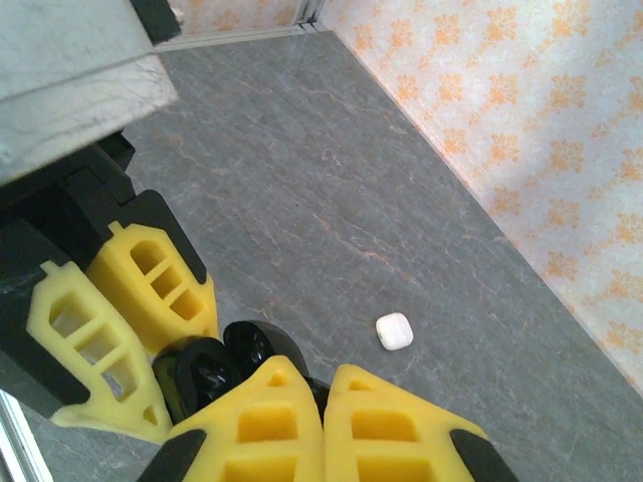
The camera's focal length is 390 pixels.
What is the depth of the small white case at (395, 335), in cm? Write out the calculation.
Actual span ~ 4.5 cm
Edge pixels: (388, 314), (400, 348)
Span in pixels = sqrt((400 - 388)**2 + (348 - 314)**2) = 36 px
Depth = focal length * actual span / span in pixels = 390 * 4.5 / 36 = 48.8 cm
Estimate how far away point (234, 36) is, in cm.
71.3
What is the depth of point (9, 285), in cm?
9.6
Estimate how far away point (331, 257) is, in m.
0.547
